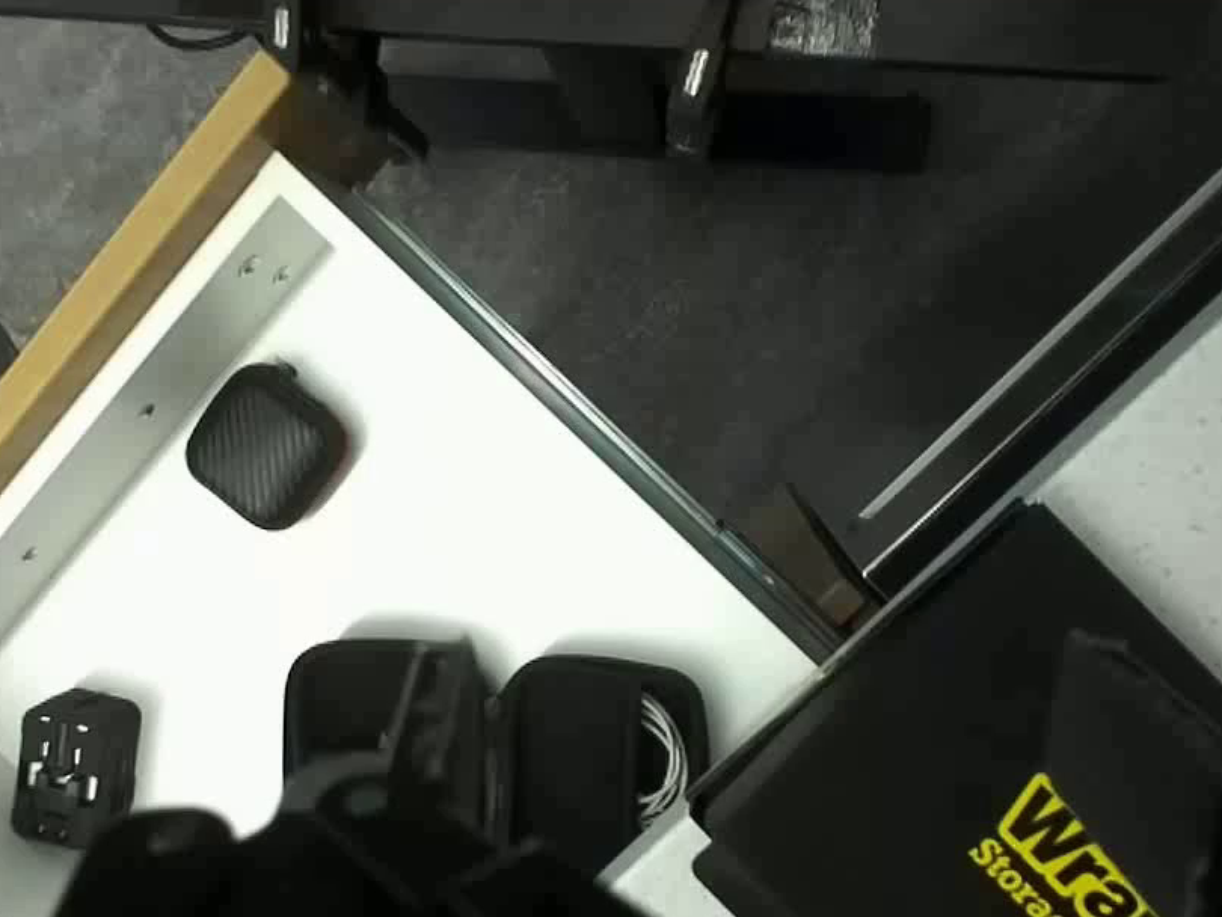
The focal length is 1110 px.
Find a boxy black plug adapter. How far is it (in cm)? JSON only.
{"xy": [73, 766], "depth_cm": 61.5}
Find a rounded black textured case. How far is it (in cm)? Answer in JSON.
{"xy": [272, 448], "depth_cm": 57.1}
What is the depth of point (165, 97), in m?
1.279
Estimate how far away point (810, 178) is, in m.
1.205
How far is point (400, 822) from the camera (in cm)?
11.2
